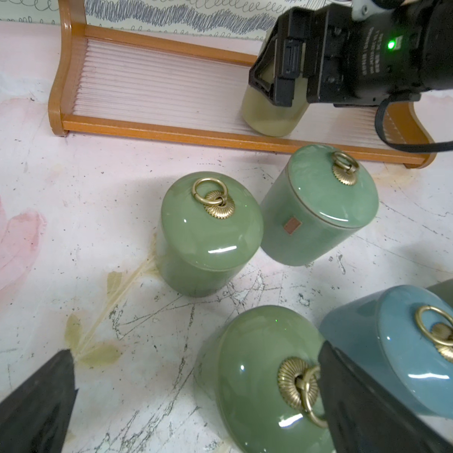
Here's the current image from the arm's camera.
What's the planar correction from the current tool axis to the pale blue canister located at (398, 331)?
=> 12.5 centimetres right, 4.2 centimetres down
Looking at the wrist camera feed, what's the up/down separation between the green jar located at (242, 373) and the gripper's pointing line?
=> 3.6 centimetres down
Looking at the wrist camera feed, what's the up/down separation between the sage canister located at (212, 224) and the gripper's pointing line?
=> 1.1 centimetres up
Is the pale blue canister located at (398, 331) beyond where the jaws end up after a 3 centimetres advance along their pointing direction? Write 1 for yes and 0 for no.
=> 1
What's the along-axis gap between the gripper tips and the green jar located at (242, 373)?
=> 2.1 centimetres
